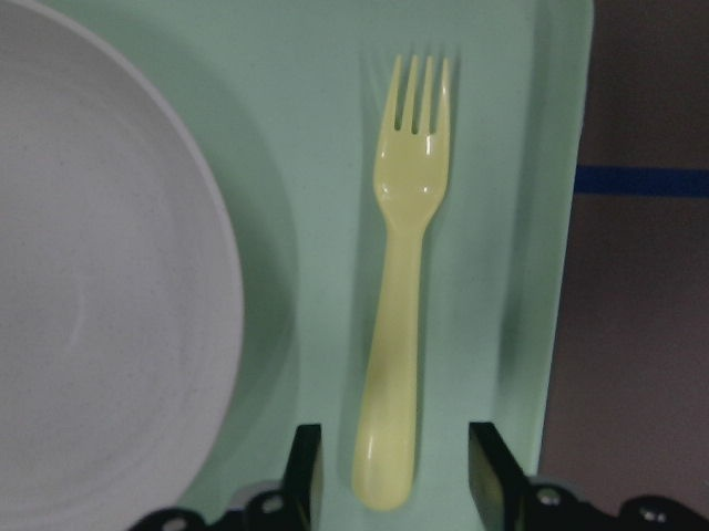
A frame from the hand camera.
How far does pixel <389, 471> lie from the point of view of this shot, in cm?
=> 18.7
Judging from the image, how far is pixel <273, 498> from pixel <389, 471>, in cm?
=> 8.5
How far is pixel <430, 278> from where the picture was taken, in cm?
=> 18.5
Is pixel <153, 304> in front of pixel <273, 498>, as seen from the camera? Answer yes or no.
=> no
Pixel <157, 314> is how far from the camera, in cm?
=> 18.6
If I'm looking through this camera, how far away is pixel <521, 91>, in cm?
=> 17.8
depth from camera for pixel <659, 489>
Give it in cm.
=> 19.4
